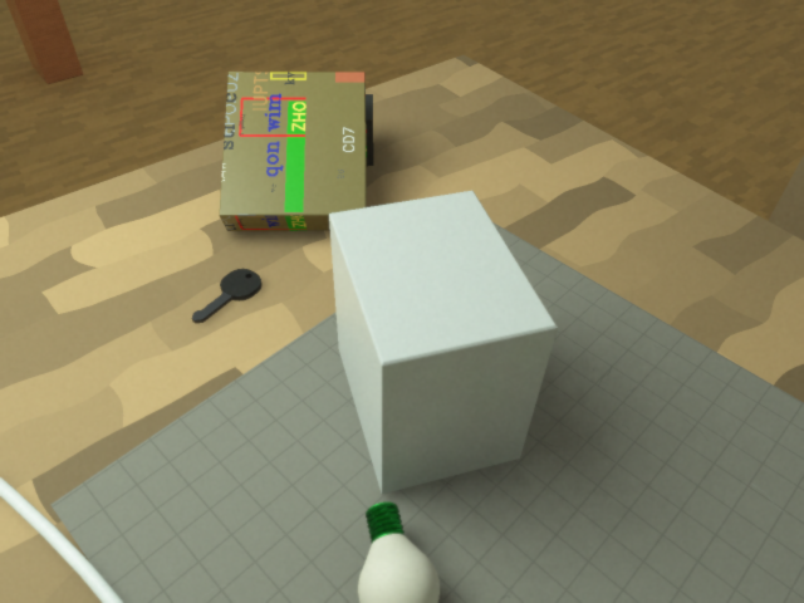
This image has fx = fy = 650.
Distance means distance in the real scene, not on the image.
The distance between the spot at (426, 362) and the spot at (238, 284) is 18 cm.
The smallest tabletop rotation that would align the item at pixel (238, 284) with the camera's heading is 34°.
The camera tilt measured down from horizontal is 46°.
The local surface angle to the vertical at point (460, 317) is 90°.
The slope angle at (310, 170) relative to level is 27°.
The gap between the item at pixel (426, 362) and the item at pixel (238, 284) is 6 cm.
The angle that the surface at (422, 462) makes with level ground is 90°.
